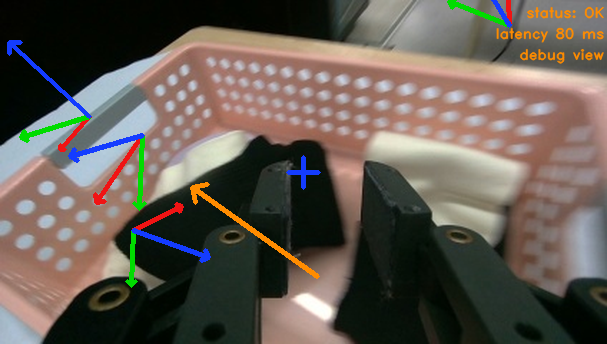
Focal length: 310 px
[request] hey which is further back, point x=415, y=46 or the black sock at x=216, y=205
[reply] It's point x=415, y=46.
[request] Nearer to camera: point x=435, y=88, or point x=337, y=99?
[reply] That's point x=435, y=88.
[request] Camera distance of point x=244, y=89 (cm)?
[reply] About 27.2 centimeters from the camera.
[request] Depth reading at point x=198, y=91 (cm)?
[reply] Estimated at 28.1 centimeters.
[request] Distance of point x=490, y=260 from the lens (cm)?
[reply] That's 6.2 centimeters.
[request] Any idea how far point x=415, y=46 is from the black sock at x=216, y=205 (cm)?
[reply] Roughly 169.1 centimeters in a straight line.
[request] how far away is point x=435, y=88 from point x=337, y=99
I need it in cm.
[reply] approx 7.0 centimeters
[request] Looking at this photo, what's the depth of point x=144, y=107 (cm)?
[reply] It's roughly 37.2 centimeters from the lens.
